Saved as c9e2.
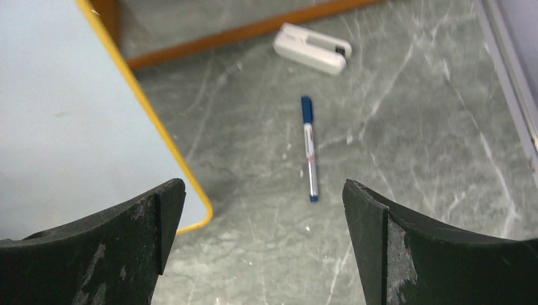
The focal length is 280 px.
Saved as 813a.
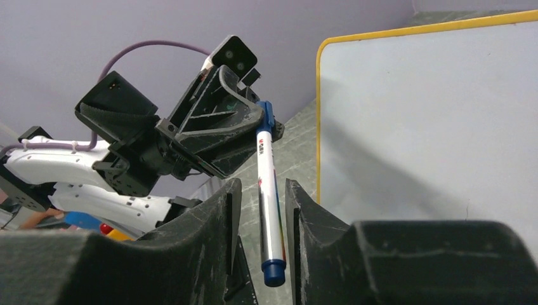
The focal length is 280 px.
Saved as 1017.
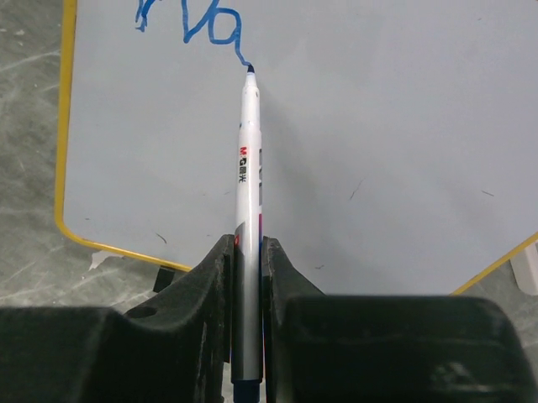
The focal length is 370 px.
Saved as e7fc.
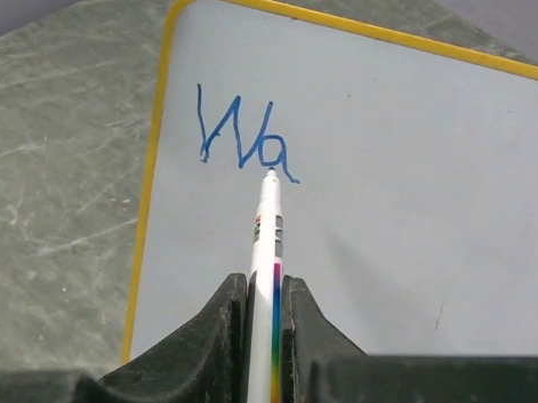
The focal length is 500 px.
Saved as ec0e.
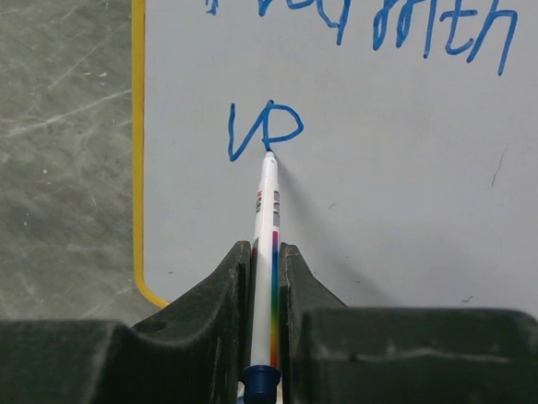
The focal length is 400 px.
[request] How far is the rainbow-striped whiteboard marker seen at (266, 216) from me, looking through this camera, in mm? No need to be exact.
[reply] Roughly 156 millimeters
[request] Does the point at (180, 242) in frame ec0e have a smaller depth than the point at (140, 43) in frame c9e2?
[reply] Yes
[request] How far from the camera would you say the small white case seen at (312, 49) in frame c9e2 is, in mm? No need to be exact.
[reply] Roughly 371 millimeters
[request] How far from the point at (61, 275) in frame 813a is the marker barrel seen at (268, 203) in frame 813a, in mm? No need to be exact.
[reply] Roughly 106 millimeters
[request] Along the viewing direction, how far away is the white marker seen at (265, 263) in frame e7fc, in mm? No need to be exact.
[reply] Roughly 153 millimeters
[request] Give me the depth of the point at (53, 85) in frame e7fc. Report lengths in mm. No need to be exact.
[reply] Roughly 580 millimeters
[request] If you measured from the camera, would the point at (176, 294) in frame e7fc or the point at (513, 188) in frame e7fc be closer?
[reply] The point at (513, 188) in frame e7fc
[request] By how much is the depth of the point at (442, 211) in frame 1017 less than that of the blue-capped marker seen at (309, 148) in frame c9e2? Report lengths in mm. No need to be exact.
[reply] 77 millimeters
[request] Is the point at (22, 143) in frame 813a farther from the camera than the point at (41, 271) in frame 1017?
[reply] Yes
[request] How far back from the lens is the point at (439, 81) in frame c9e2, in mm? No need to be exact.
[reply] Roughly 357 millimeters
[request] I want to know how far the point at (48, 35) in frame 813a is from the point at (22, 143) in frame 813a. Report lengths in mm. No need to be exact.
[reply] Roughly 281 millimeters
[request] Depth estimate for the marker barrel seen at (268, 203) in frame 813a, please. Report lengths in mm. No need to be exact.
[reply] Roughly 137 millimeters
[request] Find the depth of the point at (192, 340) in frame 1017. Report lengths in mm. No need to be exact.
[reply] Roughly 70 millimeters
